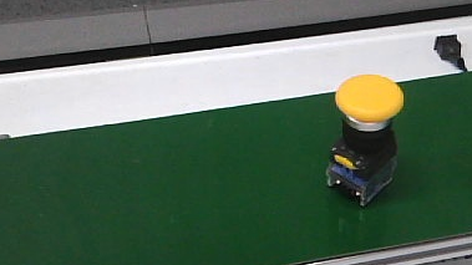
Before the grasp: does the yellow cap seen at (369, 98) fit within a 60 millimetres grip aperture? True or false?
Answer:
true
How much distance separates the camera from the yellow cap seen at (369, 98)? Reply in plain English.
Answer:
The estimated depth of the yellow cap seen at (369, 98) from the camera is 326 millimetres.
